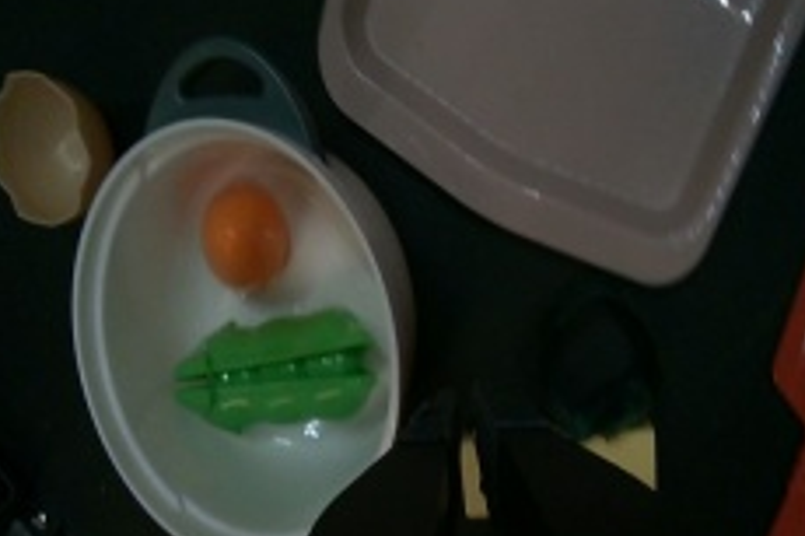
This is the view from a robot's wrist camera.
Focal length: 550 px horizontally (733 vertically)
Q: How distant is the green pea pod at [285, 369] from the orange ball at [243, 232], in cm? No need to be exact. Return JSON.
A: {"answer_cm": 4}
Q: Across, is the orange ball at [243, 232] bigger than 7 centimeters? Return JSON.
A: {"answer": false}
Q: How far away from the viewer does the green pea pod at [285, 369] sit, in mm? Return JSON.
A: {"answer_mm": 214}
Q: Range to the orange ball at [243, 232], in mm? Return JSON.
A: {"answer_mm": 211}
